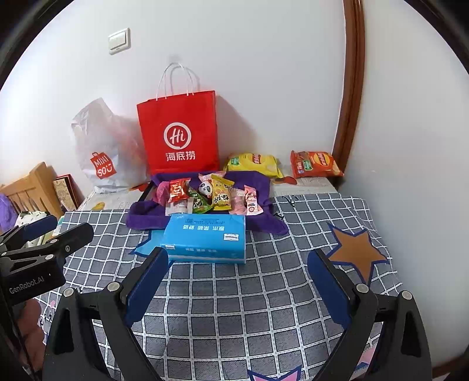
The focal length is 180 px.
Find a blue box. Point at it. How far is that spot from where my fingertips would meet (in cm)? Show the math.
Where the fingertips would meet: at (239, 249), depth ~ 12.9 cm
Blue box: at (191, 237), depth ~ 31.3 cm
Forward = object depth - fingertip depth = 31.3 - 12.9 = 18.4 cm
Right of the fingertips ~ -8.5 cm
Down from the fingertips ~ 3.2 cm
Distance = sqrt(forward**2 + right**2 + down**2) = sqrt(18.4**2 + (-8.5)**2 + 3.2**2) = 20.5 cm
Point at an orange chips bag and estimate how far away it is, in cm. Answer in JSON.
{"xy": [307, 164], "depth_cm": 59.1}
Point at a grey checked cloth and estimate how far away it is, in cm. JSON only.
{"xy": [220, 320], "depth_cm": 23.6}
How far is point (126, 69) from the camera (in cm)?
39.8
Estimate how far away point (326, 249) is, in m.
0.345
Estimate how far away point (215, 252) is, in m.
0.308
